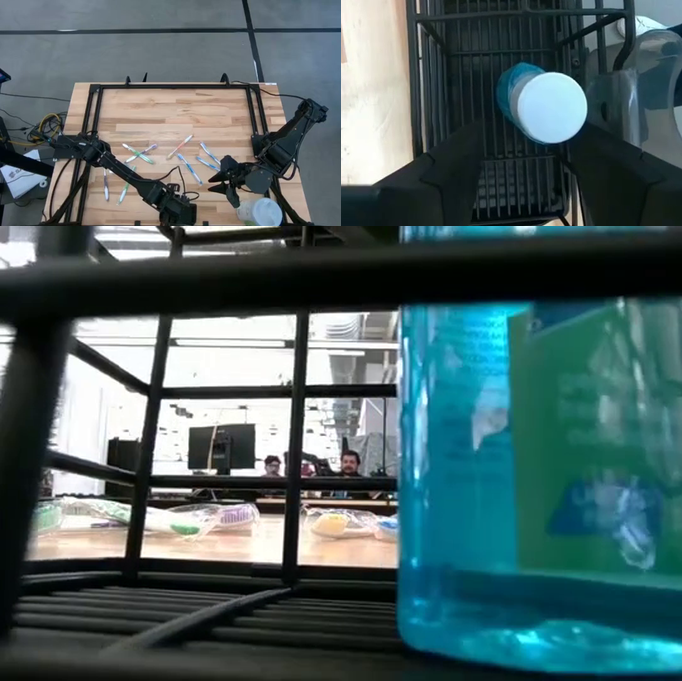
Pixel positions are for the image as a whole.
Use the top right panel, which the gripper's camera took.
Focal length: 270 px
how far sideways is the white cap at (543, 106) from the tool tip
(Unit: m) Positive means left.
-0.002
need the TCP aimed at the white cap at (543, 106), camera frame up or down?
up
